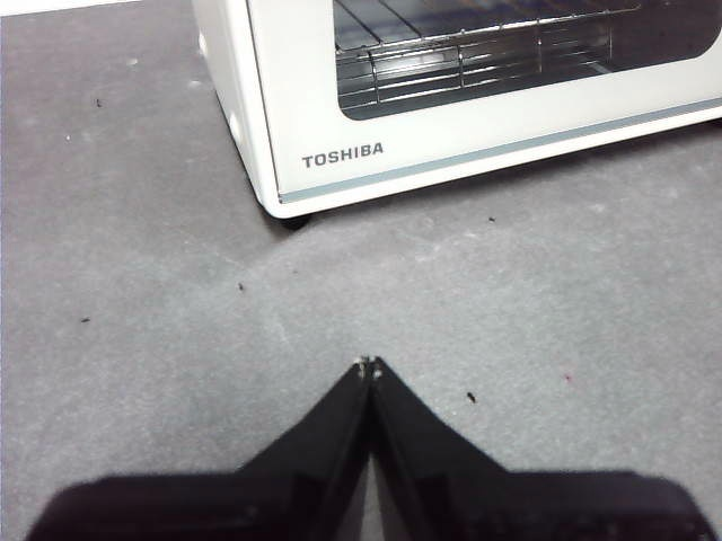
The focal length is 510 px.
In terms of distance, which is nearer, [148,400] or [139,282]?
[148,400]

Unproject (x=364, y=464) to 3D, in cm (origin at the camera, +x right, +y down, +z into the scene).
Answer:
(-0.1, 4.2, 11.2)

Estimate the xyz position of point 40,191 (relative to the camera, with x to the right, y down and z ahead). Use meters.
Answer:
(-0.200, -0.049, 0.313)

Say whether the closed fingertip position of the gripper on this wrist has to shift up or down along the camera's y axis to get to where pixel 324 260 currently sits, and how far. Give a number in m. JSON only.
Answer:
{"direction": "up", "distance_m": 0.035}

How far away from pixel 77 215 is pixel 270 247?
11.7cm

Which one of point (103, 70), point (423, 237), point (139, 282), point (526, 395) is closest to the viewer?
point (526, 395)

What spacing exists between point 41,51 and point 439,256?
0.443 m

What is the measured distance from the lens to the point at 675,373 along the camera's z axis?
0.215m

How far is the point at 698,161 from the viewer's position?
0.330 metres

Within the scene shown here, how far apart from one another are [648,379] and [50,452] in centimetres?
23.7

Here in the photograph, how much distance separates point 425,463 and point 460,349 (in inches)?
5.81

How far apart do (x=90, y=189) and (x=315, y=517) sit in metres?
0.306

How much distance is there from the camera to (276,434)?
0.197 metres

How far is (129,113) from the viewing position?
384 millimetres

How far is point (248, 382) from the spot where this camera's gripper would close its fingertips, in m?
0.105

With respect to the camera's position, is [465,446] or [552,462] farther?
[552,462]

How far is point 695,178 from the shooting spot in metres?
0.316

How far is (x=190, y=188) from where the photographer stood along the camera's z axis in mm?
313

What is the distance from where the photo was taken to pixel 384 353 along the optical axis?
8.81 inches

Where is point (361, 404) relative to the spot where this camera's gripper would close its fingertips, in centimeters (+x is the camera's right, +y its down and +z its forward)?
(-0.3, -0.3, -1.9)

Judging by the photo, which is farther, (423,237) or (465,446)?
(423,237)

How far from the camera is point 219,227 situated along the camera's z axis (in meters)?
0.287

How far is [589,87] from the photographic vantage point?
10.66 inches

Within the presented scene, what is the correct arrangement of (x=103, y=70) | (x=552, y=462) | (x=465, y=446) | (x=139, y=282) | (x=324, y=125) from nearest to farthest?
1. (x=465, y=446)
2. (x=552, y=462)
3. (x=324, y=125)
4. (x=139, y=282)
5. (x=103, y=70)

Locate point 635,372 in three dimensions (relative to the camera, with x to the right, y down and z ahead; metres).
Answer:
(0.111, 0.042, 0.216)

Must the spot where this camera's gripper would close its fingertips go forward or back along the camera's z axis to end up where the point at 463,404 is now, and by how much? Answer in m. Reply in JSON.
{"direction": "forward", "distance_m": 0.082}

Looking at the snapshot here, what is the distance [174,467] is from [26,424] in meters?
0.065
